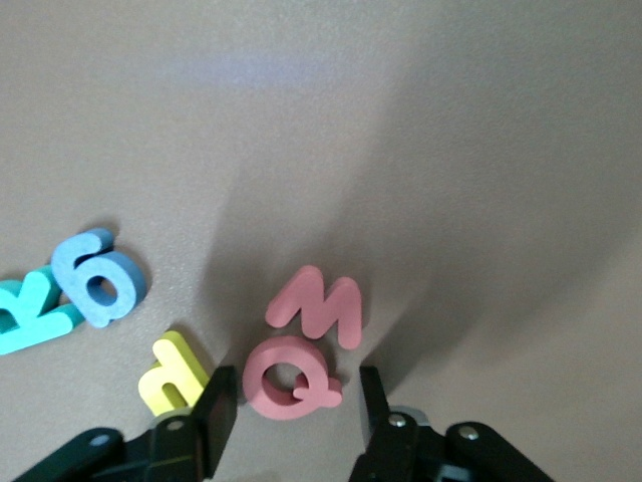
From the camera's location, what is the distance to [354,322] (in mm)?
139

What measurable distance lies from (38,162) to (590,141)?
0.188 m

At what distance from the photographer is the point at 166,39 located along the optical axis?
4.80 inches

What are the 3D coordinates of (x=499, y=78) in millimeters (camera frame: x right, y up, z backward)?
(57, 53, -125)

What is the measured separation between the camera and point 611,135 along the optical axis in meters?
0.130

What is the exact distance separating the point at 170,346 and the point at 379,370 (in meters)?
0.080

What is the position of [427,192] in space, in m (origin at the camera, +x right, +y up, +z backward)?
(0.036, 0.017, -0.134)

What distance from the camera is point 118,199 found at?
0.442ft

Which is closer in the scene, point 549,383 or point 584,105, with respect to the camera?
point 584,105

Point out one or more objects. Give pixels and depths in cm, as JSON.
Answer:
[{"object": "blue lowercase letter", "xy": [98, 280], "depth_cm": 13.9}, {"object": "red lowercase letter", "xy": [319, 306], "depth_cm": 13.6}, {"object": "yellow lowercase letter", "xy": [173, 373], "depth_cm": 14.3}]

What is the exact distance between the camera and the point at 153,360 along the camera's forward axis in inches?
5.96

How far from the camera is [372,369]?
0.492ft

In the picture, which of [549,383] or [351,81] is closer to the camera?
[351,81]

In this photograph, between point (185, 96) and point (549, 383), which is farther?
point (549, 383)

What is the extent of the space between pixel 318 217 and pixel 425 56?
0.063 m

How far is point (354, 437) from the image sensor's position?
0.529ft

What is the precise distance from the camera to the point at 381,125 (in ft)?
0.422

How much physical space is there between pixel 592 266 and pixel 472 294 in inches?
1.76
